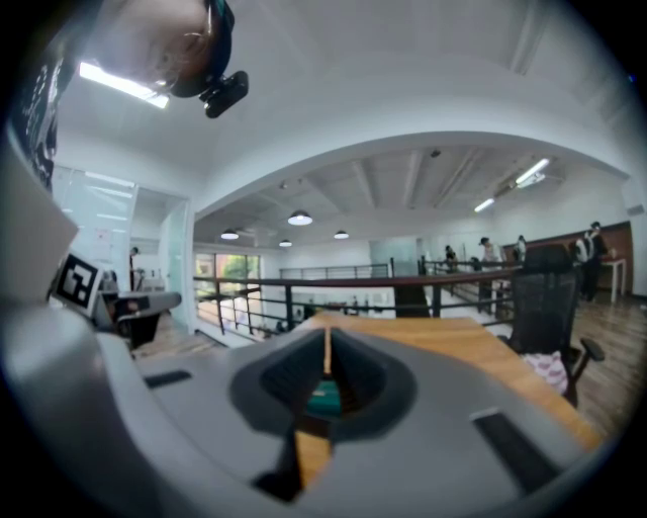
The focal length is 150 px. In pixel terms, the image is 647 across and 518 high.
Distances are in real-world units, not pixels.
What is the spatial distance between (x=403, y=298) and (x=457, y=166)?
162.13 inches

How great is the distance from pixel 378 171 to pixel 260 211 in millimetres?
4691

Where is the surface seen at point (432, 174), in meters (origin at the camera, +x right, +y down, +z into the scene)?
(3.021, -2.329, 3.574)

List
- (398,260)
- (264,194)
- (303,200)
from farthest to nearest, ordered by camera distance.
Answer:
(398,260), (303,200), (264,194)

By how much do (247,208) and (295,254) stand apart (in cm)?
312.2

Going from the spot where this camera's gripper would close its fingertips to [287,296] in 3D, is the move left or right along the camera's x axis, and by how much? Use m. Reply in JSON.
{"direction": "left", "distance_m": 0.377}

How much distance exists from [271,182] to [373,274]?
18.773 feet

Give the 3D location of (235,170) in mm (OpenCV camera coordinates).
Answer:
(-1320, -1212, 1813)

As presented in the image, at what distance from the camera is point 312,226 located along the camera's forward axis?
702.9 cm

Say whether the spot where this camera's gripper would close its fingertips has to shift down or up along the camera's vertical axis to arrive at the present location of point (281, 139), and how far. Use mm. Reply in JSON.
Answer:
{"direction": "up", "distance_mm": 1420}

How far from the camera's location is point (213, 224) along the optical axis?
497.1 centimetres

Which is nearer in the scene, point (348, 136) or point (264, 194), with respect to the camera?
point (348, 136)

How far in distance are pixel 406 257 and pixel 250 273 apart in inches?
278.49

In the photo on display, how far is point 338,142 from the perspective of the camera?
1202 mm

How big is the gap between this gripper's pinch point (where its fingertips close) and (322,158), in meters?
1.55

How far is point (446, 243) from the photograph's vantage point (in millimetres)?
5084

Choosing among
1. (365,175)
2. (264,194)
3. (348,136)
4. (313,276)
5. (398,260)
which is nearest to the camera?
(348,136)

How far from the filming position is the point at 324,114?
1.29m

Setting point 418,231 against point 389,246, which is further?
point 389,246

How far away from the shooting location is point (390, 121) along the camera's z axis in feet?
3.36

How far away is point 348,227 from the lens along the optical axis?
653.7 cm

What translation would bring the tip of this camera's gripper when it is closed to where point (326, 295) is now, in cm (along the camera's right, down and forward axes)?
(-5.6, 183.8, 680.4)

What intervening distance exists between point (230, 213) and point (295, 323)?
5.88 meters

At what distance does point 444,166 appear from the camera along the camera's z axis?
3.11 metres

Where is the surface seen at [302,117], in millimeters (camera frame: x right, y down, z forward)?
(-288, -1605, 1407)

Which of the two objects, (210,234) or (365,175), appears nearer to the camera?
(365,175)

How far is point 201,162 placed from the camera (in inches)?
86.73
